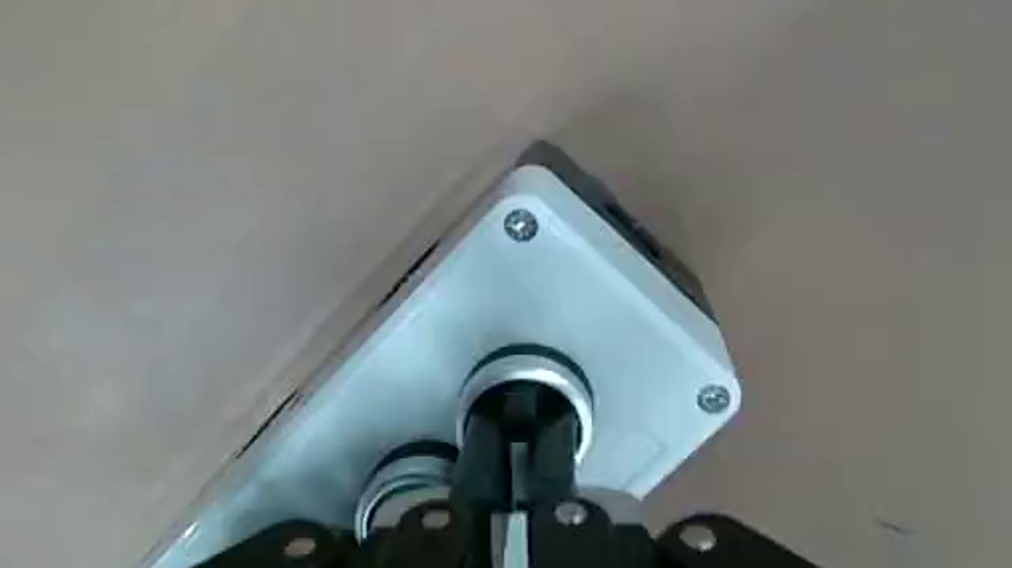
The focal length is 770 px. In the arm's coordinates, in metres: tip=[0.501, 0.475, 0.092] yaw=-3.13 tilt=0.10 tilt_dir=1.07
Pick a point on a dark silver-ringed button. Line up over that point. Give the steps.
Dark silver-ringed button: pixel (552, 381)
Spot straight below the gripper: (556, 301)
Gap right in the image ≈ 0.004 m
Gap up in the image ≈ 0.012 m, ignoring height (the point only appears below the landing spot because of the viewpoint)
Image right, in the arm's axes = (cos(yaw), sin(yaw)) = (cos(-3.13), sin(-3.13)) = (-1.000, -0.012)
Image up, in the arm's axes = (-sin(yaw), cos(yaw)) = (0.012, -1.000)
Move = gap right × image right + gap up × image up = 0.004 × (-1.000, -0.012) + 0.012 × (0.012, -1.000) = (-0.004, -0.012) m
Target = tip + move = (0.501, 0.475) + (-0.004, -0.012) = (0.497, 0.463) m
Length of the move = √((-0.004)² + (-0.012)²) = 0.013 m
Lined up before moving (within 0.02 m)? 0.013 < 0.02, so yes
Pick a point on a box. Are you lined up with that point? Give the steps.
Box: pixel (596, 291)
Spot straight below the gripper: (556, 301)
Gap right in the image ≈ 0.013 m
Gap up in the image ≈ 0.028 m
Image right, in the arm's axes = (cos(yaw), sin(yaw)) = (cos(-3.13), sin(-3.13)) = (-1.000, -0.012)
Image up, in the arm's axes = (-sin(yaw), cos(yaw)) = (0.012, -1.000)
Move = gap right × image right + gap up × image up = 0.013 × (-1.000, -0.012) + 0.028 × (0.012, -1.000) = (-0.013, -0.028) m
Target = tip + move = (0.501, 0.475) + (-0.013, -0.028) = (0.488, 0.447) m
Length of the move = √((-0.013)² + (-0.028)²) = 0.031 m
Lined up (within 0.02 m)? 0.031 ≥ 0.02, so no
